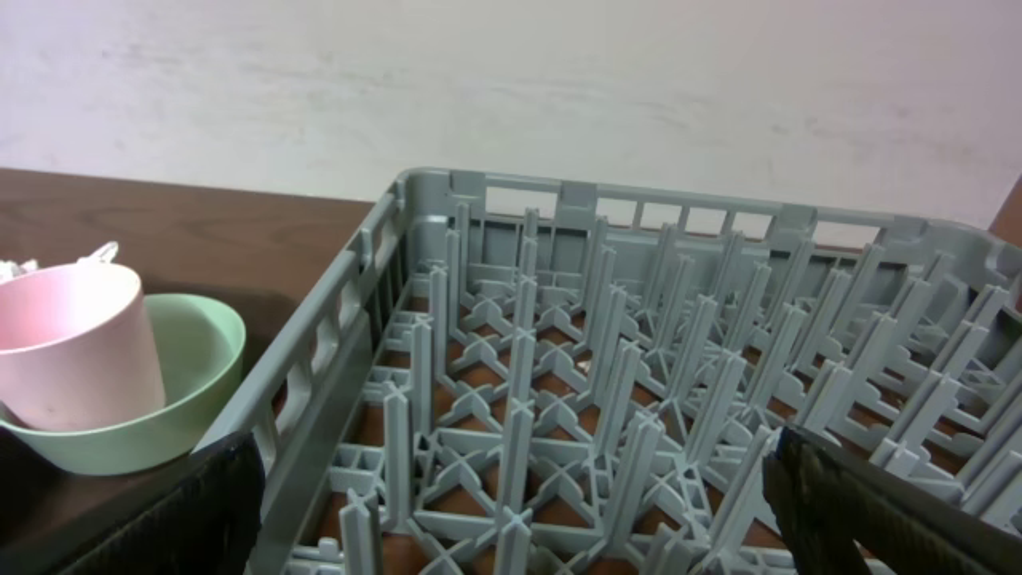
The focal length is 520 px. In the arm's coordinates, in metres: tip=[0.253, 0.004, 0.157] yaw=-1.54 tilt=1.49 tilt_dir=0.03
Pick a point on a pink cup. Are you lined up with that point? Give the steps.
Pink cup: at (80, 361)
Where the gripper would land if lowered vertically: below the picture
Error right in the picture ≈ -0.193 m
Error up in the picture ≈ 0.122 m
Picture right, in the arm's axes = (cos(yaw), sin(yaw)) = (cos(-1.54), sin(-1.54)) = (0.031, -1.000)
Picture up, in the arm's axes = (-sin(yaw), cos(yaw)) = (1.000, 0.031)
Move = error right × picture right + error up × picture up = -0.193 × (0.031, -1.000) + 0.122 × (1.000, 0.031) = (0.116, 0.197) m
New position = tip + move = (0.253, 0.004) + (0.116, 0.197) = (0.369, 0.201) m
Distance to move = √(0.116² + 0.197²) = 0.229 m
Lined up (within 0.02 m)? 0.229 ≥ 0.02, so no
